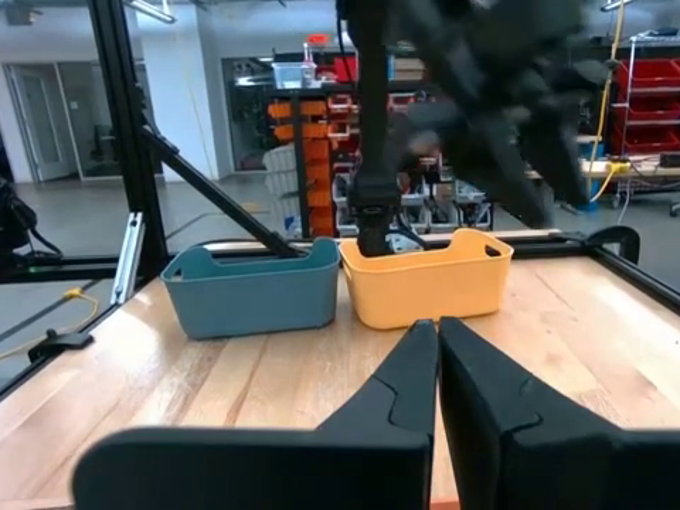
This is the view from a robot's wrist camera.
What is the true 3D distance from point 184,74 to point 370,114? 5061 mm
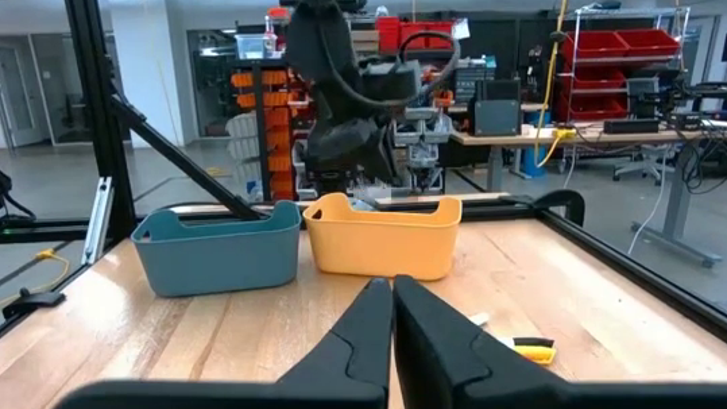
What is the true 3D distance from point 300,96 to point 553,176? 2361 mm
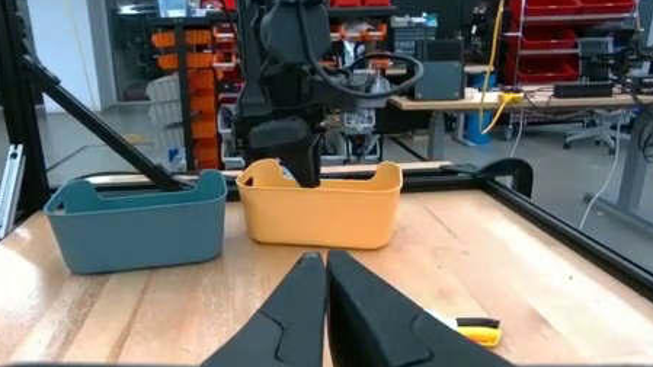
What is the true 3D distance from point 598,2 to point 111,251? 4200 mm
